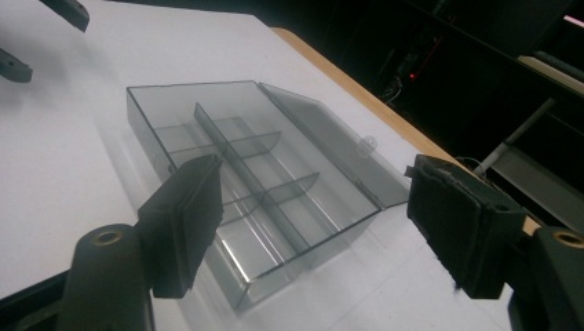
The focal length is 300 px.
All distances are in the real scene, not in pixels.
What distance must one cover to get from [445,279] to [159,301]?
0.223 m

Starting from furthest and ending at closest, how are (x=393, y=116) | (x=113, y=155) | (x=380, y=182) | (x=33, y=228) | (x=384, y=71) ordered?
(x=384, y=71) → (x=393, y=116) → (x=380, y=182) → (x=113, y=155) → (x=33, y=228)

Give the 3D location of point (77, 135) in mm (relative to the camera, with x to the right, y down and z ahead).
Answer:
(-173, -24, 240)

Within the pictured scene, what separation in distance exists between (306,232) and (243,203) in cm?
5.6

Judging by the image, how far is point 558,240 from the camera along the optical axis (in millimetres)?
60

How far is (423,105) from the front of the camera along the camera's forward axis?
1.826 m

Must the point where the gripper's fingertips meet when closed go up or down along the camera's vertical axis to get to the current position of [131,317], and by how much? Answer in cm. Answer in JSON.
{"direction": "down", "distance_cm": 1.7}

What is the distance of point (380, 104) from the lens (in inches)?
21.10

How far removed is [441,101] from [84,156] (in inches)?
71.02

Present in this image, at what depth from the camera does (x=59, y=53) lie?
0.315m

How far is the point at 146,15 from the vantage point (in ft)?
1.484

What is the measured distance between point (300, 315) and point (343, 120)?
10.63 inches

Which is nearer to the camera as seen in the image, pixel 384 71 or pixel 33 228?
pixel 33 228

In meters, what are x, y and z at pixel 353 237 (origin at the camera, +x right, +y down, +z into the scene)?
(0.048, 0.057, 0.233)

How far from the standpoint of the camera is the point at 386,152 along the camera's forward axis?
0.378 meters

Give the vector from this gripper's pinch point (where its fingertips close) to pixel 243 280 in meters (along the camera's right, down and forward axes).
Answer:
(-0.033, 0.051, 0.036)

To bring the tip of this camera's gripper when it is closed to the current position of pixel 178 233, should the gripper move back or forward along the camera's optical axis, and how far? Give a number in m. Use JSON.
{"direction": "back", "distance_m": 0.046}

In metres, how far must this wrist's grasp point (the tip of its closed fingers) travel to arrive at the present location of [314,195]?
0.159

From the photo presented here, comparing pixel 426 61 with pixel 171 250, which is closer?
pixel 171 250

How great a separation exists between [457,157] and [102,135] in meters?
1.675

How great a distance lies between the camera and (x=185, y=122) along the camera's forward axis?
0.952ft

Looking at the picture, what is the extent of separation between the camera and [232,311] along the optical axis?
180 millimetres

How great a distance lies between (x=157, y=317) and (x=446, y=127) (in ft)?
5.664

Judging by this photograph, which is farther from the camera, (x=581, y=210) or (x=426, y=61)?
(x=426, y=61)

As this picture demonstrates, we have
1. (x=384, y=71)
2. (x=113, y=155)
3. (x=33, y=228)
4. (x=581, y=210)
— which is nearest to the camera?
(x=33, y=228)

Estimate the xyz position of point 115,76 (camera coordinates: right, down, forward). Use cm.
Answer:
(-18.7, -9.4, 31.5)

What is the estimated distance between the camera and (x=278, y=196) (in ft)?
0.800
